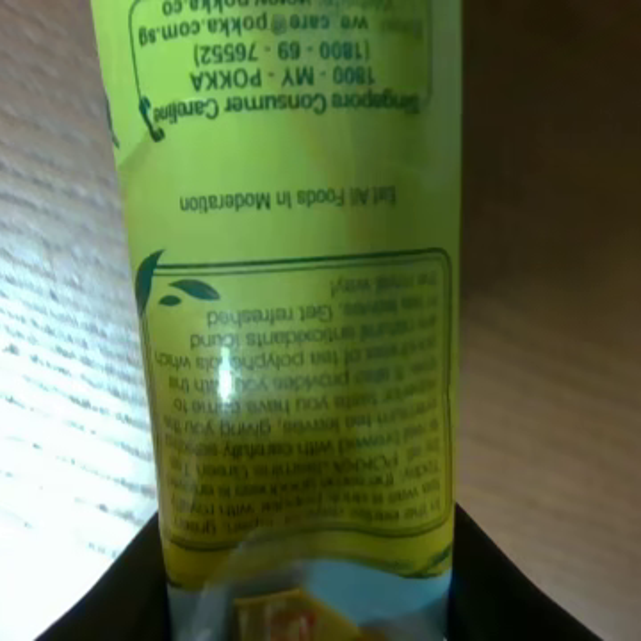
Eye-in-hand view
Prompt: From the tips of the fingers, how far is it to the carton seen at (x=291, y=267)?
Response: Close to 5.6 cm.

